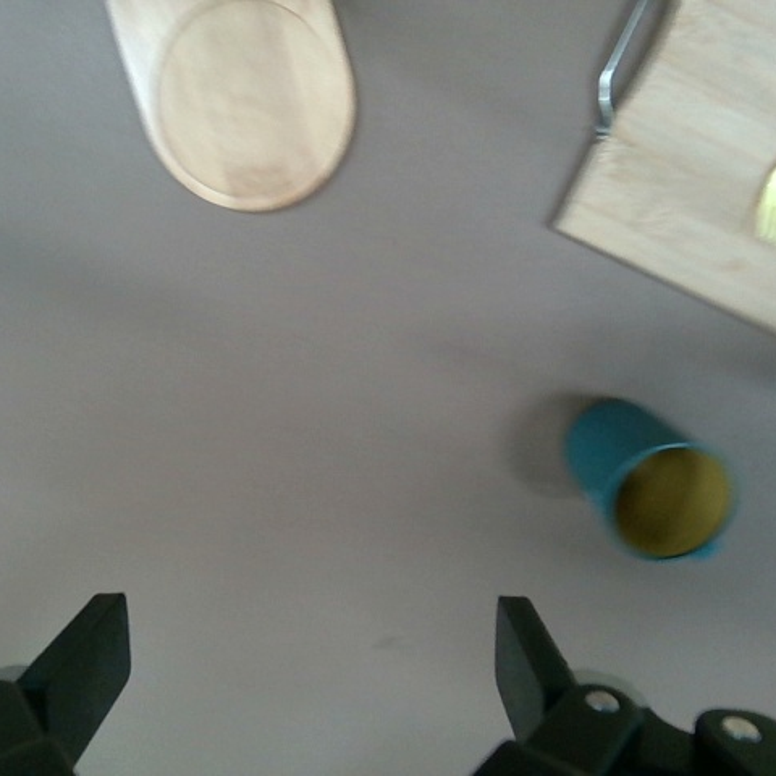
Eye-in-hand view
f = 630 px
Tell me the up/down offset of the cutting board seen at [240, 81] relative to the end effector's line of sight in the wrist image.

24.2 cm up

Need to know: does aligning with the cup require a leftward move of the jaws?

no

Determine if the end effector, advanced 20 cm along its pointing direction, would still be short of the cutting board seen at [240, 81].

yes

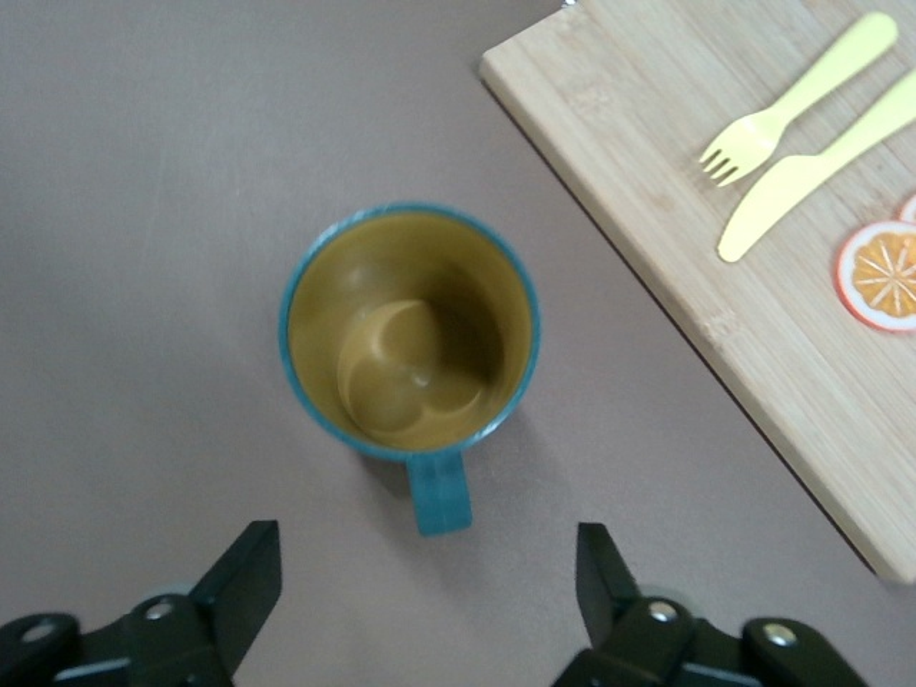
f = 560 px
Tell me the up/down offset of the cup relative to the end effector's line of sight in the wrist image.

6.6 cm up

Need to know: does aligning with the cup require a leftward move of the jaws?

yes

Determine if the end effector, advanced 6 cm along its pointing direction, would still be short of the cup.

yes

